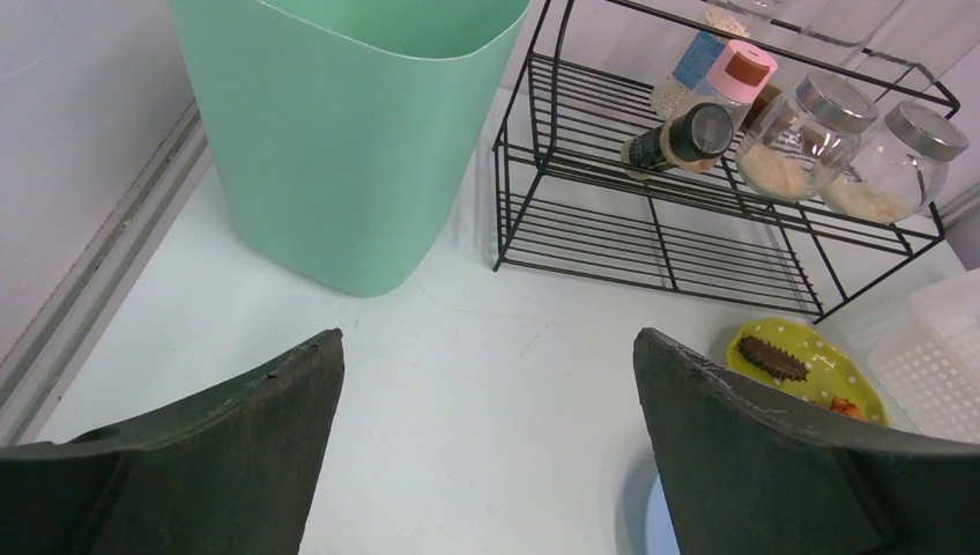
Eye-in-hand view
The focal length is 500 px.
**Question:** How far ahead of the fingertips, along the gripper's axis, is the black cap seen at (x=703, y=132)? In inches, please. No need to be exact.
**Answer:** That'd be 9 in.

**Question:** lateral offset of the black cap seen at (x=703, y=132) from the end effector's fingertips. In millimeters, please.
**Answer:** About 153 mm to the right.

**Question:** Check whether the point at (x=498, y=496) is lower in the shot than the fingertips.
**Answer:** Yep.

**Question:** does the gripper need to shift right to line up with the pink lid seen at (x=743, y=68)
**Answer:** yep

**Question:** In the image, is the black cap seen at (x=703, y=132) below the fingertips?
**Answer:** Nope.

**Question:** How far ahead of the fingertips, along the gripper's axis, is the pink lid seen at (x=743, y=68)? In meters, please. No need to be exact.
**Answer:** 0.31 m along the approach axis.

